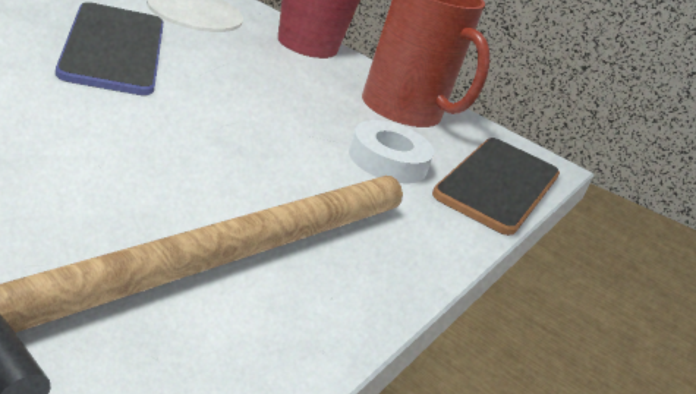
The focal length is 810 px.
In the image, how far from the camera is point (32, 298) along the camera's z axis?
0.386 metres

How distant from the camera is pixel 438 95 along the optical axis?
722 mm

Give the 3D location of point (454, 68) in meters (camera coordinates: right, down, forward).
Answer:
(0.094, -0.113, 0.714)

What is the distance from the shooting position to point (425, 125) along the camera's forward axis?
735mm

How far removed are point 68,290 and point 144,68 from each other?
0.304 meters

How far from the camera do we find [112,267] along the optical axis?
41.9 centimetres

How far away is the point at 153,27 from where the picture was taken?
737 millimetres

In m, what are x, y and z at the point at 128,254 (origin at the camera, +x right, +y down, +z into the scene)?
(-0.117, 0.030, 0.430)

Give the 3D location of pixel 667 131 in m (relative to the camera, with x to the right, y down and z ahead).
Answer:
(1.067, -0.221, 2.752)

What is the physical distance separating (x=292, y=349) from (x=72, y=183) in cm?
18.5

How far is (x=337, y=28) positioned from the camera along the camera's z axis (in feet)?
2.598

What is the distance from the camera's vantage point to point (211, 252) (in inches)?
18.17

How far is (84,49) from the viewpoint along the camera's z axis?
2.163ft

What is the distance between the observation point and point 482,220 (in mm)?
613

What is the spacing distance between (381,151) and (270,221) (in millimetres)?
160
